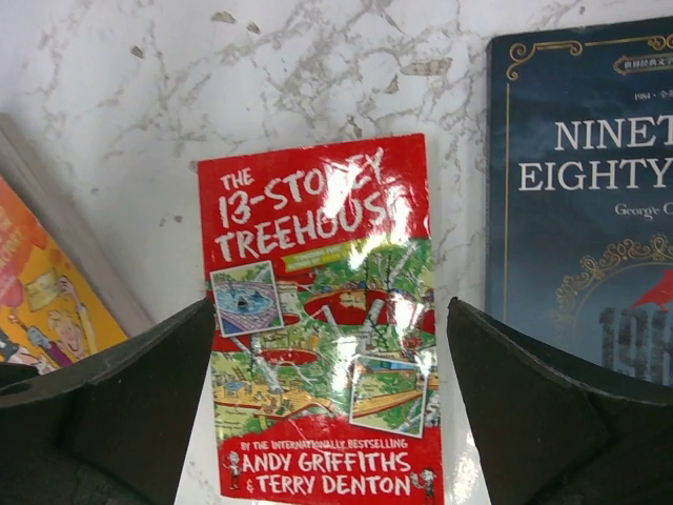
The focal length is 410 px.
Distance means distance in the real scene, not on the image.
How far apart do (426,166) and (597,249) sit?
90 millimetres

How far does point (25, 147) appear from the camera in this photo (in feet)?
0.921

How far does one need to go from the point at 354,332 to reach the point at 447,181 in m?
0.096

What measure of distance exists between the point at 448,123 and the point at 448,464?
7.44 inches

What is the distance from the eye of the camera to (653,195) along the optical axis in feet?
0.615

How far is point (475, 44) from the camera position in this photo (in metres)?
0.218

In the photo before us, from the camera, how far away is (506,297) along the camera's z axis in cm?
20.8

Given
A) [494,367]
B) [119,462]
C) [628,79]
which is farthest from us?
[628,79]

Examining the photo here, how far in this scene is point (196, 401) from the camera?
0.130 metres

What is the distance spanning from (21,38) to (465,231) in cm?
32.0

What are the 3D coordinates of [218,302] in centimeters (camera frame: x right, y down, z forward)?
(-6.7, 2.8, 23.6)

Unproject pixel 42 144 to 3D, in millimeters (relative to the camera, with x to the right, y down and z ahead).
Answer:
(-200, -74, 278)

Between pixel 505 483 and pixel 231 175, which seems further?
pixel 231 175

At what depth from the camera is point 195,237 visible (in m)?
0.256

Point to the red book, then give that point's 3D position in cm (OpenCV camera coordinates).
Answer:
(321, 316), at (-0.7, 3.4, 22.1)

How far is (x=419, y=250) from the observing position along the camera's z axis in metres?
0.208

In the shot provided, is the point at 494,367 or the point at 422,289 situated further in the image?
the point at 422,289

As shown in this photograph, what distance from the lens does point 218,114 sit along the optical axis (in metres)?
0.250
